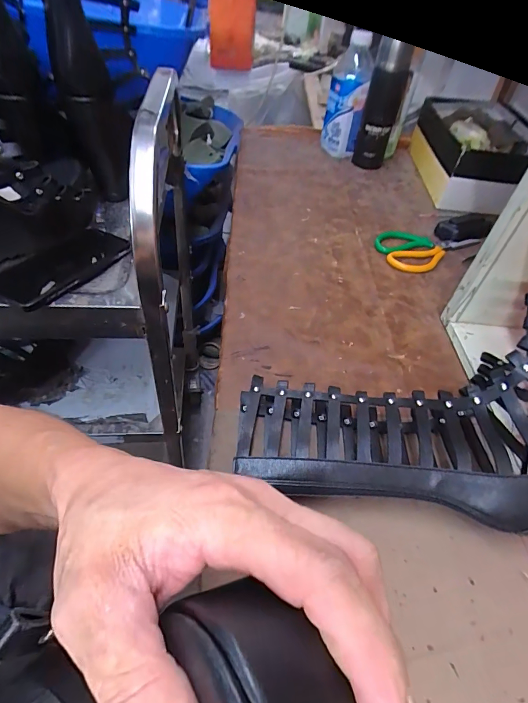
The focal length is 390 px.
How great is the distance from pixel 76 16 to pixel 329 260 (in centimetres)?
43.6

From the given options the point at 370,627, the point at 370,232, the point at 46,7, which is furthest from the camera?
the point at 370,232

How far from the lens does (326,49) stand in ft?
4.48

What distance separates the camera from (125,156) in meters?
0.58

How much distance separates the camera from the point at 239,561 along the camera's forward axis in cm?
11.7

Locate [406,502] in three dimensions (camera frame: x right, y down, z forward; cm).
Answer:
(12.7, 13.4, 34.4)

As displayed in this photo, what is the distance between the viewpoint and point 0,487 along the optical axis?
0.725 feet

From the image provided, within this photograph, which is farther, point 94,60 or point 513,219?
point 94,60

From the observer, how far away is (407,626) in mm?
290

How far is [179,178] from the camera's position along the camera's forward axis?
76.2 cm

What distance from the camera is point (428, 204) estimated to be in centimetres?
73.1

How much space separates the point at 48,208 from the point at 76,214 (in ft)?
0.10

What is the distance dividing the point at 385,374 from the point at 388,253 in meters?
0.25

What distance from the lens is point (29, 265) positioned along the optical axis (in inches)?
19.22

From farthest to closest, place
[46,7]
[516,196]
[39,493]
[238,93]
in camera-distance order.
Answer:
[238,93]
[46,7]
[516,196]
[39,493]

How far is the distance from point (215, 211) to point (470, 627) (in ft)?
3.22

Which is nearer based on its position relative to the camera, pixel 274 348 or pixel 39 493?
pixel 39 493

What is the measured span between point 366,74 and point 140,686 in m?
0.93

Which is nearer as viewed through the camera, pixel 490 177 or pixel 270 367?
pixel 270 367

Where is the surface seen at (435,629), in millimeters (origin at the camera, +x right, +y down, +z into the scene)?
(128, 209, 290)

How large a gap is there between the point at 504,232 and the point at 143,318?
40.4 centimetres

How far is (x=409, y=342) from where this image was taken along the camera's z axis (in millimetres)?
491

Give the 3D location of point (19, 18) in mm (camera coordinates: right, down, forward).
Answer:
(-318, -435, 504)
